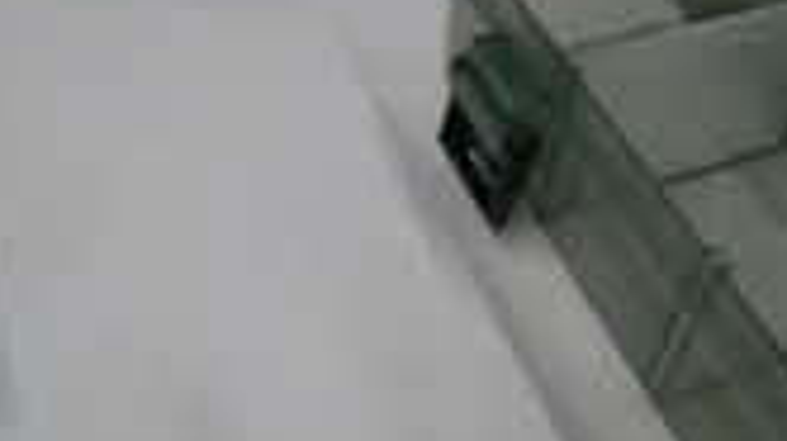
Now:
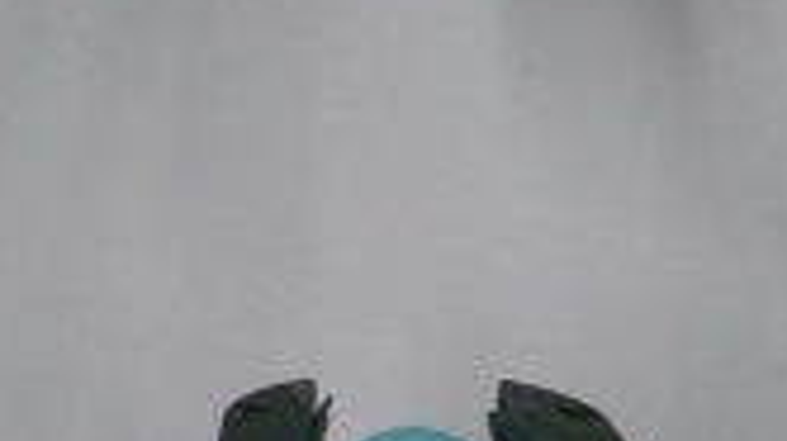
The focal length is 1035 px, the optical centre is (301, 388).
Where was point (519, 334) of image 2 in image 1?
[86, 96]
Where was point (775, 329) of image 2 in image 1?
[278, 46]
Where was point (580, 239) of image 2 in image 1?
[122, 27]
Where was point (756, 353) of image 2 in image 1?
[267, 63]
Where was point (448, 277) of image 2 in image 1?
[24, 74]
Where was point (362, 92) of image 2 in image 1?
out of view
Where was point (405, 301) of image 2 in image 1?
out of view
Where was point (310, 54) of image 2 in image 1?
out of view
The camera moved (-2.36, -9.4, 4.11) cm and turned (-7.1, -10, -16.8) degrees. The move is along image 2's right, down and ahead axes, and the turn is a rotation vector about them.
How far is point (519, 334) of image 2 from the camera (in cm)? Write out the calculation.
Match in image 1: (86, 96)
Lens distortion: small
Without the rotation = (86, 96) rotated by (7.1, 10, 16.8) degrees = (377, -67)
Disparity in y = -67 - 334 = -401 px
Pixels from centre = -67 - 388 = -455 px
Depth = (focal length × move down - pixels from centre × move ahead) / disparity = (1035 × (-9.4) - (-455) × 4.11) / (-401) = (-9729 - (-1870.05)) / (-401) = -7858.95 / (-401) = 19.6 cm
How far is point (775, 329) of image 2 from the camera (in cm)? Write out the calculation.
Match in image 1: (278, 46)
Lens distortion: small
Without the rotation = (278, 46) rotated by (7.1, 10, 16.8) degrees = (589, -74)
Disparity in y = -74 - 329 = -403 px
Pixels from centre = -74 - 388 = -462 px
Depth = (focal length × move down - pixels from centre × move ahead) / disparity = (1035 × (-9.4) - (-462) × 4.11) / (-403) = (-9729 - (-1898.82)) / (-403) = -7830.18 / (-403) = 19.4 cm
